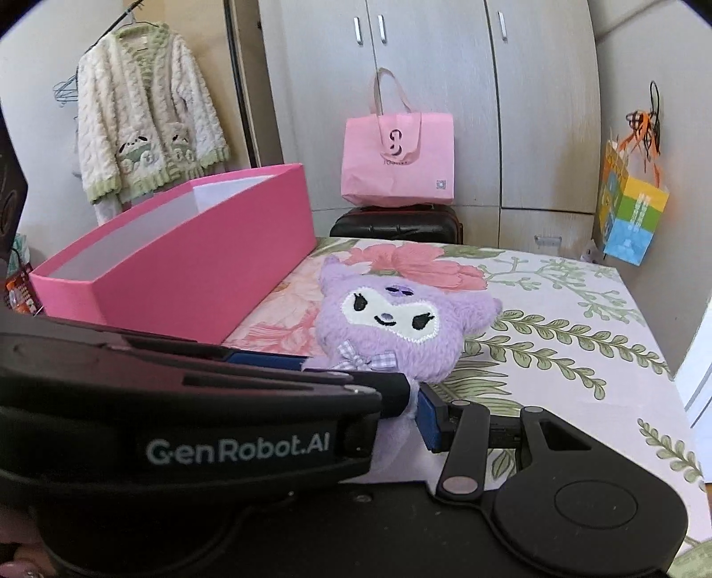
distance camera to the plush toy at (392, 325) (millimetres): 144
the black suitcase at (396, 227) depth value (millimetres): 847
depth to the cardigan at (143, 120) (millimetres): 749
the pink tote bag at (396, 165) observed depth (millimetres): 833
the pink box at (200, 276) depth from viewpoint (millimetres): 237
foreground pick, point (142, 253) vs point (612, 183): point (142, 253)
